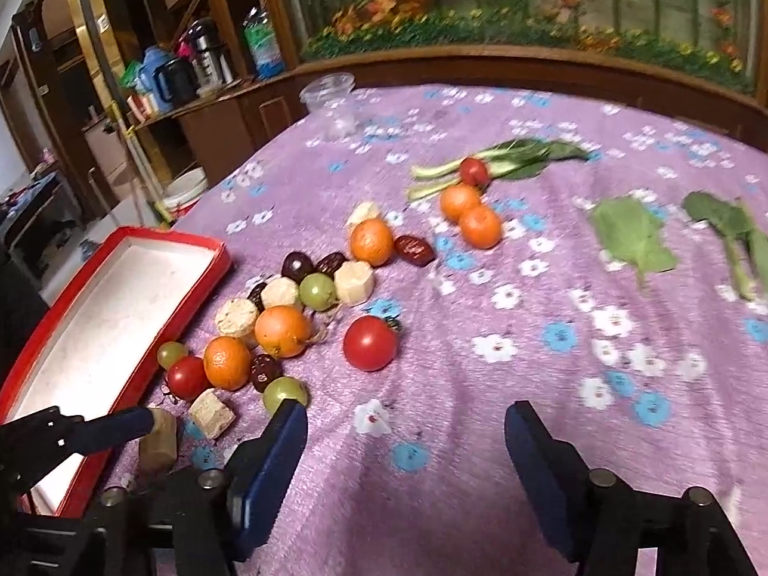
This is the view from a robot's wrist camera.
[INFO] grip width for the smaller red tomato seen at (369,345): 1.2 inches.
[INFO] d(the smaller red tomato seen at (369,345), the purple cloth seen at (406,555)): 4.6 inches.
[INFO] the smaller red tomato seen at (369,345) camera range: 8.3 inches.
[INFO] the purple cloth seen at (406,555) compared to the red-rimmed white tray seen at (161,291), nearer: The purple cloth.
